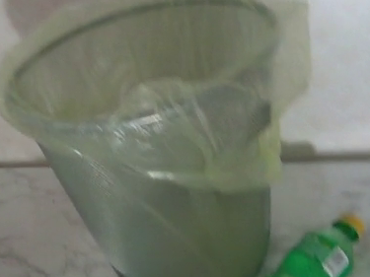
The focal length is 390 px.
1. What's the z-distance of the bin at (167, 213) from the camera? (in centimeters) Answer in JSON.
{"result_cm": 31.8}
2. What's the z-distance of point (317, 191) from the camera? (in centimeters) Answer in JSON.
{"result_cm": 56.3}
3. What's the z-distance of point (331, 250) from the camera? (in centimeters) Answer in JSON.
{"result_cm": 41.3}
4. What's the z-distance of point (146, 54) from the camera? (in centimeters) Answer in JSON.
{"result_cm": 48.5}
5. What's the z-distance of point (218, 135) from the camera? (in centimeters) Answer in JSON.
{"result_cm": 27.5}
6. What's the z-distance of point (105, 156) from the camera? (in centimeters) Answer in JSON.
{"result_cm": 27.4}
